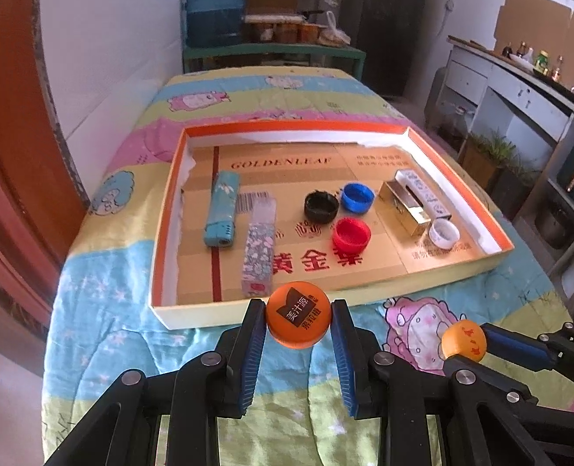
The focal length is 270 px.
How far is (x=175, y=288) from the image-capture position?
18.2 cm

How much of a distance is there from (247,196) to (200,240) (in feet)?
0.21

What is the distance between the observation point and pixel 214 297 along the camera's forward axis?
0.18 metres

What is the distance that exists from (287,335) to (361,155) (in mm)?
275

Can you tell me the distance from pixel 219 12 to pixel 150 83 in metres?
0.69

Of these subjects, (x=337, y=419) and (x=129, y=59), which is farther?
(x=129, y=59)

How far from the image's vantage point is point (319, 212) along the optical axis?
235 millimetres

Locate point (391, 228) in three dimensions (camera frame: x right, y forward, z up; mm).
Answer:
(97, 237, 4)

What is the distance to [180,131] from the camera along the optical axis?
0.35 metres

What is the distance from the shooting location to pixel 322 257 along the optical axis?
21.0 centimetres

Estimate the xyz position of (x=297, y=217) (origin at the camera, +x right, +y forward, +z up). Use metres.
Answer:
(0.009, 0.237, 0.013)

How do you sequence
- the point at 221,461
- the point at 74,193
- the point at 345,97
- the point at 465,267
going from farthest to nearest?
the point at 345,97 > the point at 74,193 > the point at 465,267 > the point at 221,461

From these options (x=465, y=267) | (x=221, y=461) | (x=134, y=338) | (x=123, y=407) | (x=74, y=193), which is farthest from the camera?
(x=74, y=193)

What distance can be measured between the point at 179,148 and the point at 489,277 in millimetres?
339

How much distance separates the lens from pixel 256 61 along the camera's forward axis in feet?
5.22

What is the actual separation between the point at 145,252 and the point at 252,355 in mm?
151

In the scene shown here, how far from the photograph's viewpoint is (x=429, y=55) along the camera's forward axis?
1751 mm

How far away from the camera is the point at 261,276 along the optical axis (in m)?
0.17

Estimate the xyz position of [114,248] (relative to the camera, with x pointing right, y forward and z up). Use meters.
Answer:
(-0.151, 0.201, -0.013)

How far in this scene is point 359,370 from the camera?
75 mm

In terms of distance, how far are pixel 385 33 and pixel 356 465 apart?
2.47 metres

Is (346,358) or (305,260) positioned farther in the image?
(305,260)
